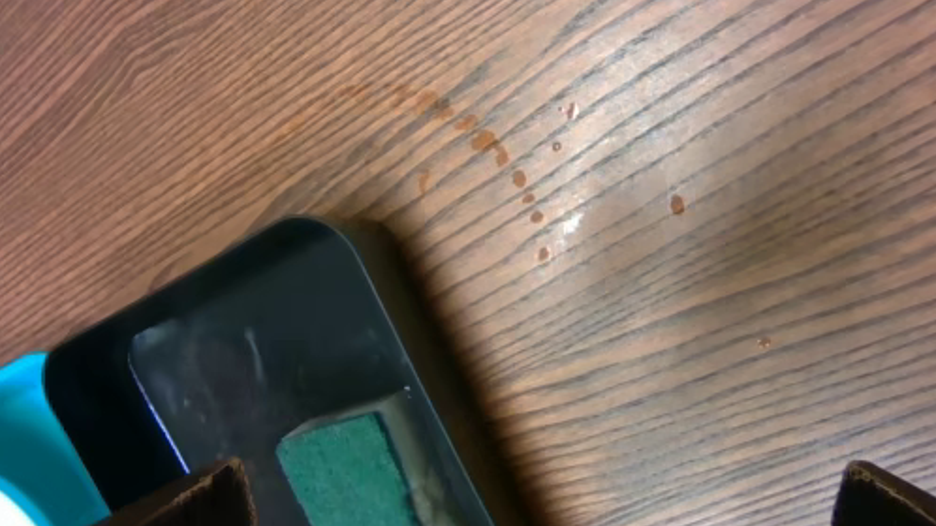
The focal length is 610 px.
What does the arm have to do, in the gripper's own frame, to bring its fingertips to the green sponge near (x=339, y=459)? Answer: 8.6 centimetres to the left, 11.0 centimetres down, 12.9 centimetres forward
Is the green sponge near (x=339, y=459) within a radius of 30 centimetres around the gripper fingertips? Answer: Yes
